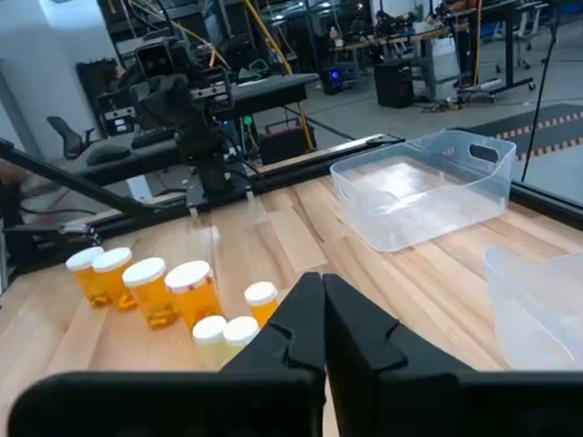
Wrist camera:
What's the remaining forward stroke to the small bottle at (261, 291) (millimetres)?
roughly 196 mm

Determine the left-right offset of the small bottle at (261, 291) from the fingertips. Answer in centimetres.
left by 3.3 cm

